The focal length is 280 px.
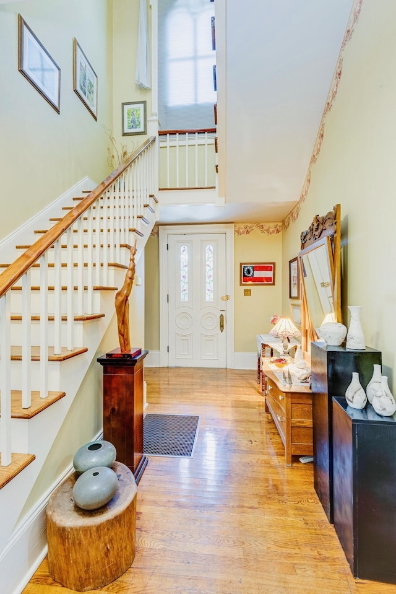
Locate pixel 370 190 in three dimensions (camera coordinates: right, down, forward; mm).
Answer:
(1009, -623, 1613)

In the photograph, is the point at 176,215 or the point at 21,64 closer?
the point at 21,64

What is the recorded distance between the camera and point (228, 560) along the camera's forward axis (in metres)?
1.29

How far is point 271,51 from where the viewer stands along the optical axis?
217 centimetres

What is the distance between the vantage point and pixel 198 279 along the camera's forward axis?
448 centimetres

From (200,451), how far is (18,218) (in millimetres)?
2438

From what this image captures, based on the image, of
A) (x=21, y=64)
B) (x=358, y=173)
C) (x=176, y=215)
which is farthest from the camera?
(x=176, y=215)

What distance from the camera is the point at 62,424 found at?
1.59 m

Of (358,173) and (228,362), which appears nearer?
(358,173)

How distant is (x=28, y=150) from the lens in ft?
7.95

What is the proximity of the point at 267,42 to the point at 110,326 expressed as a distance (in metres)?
2.56

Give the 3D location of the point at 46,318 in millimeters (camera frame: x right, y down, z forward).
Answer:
(-729, 104, 1322)

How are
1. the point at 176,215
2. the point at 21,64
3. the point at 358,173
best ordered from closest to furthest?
1. the point at 358,173
2. the point at 21,64
3. the point at 176,215

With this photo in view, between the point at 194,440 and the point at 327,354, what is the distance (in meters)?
1.42

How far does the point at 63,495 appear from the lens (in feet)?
4.37

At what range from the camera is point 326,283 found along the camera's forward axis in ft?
6.93

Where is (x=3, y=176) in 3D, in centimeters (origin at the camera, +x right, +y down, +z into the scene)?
(-151, -93, 214)

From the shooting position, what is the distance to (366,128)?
5.40ft

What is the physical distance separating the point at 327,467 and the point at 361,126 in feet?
6.68

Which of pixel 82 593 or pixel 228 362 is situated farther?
pixel 228 362

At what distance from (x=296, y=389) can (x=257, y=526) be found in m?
0.87

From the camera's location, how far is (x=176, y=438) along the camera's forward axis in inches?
93.4

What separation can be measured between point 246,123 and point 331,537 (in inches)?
122
